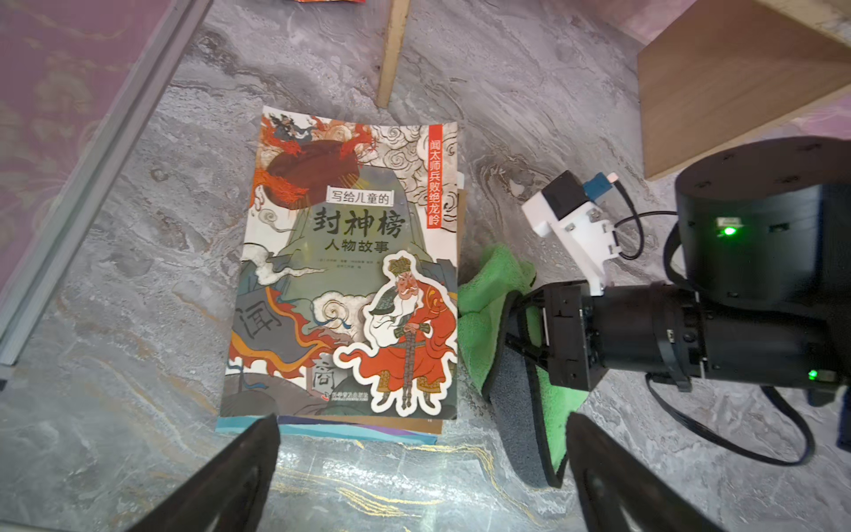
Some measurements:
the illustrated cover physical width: 17 centimeters
